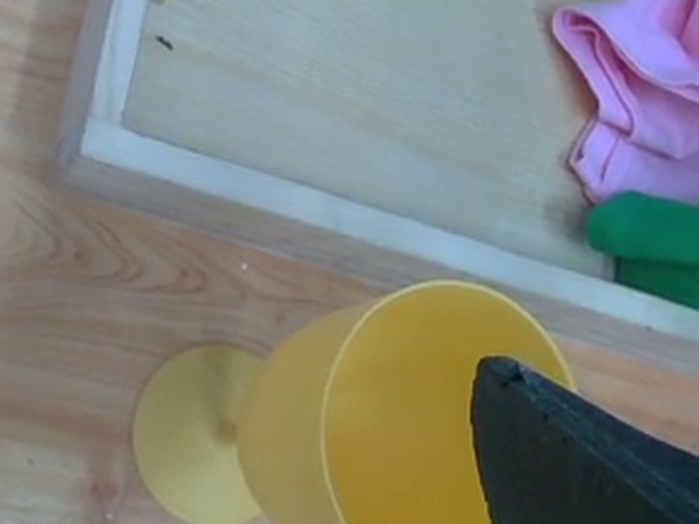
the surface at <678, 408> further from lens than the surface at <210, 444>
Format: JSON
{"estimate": true}
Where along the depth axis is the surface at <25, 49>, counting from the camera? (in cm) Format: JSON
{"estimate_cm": 37.8}
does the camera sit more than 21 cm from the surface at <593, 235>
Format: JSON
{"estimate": true}
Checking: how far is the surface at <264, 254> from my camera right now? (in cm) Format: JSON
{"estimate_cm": 41.9}
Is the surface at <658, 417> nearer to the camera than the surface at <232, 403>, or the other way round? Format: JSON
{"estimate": "surface at <232, 403>"}
